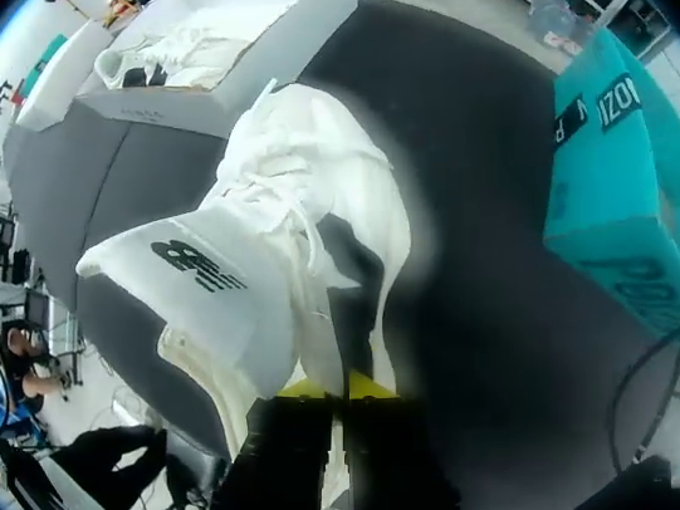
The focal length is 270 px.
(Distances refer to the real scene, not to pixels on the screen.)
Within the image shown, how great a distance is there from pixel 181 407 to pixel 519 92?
0.595 metres

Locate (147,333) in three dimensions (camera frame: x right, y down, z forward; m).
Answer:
(-0.243, 0.094, 0.260)

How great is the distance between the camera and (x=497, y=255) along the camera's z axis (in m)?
0.229

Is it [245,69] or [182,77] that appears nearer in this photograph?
[245,69]

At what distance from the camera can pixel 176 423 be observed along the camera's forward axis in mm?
248

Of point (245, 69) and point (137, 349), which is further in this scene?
point (137, 349)

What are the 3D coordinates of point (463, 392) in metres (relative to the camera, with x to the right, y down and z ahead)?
(0.125, 0.137, 0.220)

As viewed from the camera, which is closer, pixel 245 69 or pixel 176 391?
pixel 245 69

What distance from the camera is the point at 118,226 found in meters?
0.277

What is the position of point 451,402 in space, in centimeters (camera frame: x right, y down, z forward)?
(11.3, 14.7, 22.0)

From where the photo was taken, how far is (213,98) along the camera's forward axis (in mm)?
172

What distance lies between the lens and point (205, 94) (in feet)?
0.552

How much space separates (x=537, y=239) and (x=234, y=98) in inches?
12.85

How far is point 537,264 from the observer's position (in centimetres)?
22.4

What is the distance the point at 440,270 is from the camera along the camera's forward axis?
0.234 m

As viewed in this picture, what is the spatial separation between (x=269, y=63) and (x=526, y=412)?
46.2cm

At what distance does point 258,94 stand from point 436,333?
0.944 ft

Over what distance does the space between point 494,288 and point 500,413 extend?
14.3 centimetres

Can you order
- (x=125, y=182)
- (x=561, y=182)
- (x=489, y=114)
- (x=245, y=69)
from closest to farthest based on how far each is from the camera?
(x=245, y=69), (x=561, y=182), (x=489, y=114), (x=125, y=182)

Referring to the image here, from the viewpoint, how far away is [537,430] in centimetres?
20.3

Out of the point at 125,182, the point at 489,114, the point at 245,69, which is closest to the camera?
the point at 245,69

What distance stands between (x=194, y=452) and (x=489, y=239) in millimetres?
1112

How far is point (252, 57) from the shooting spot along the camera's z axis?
0.176 metres
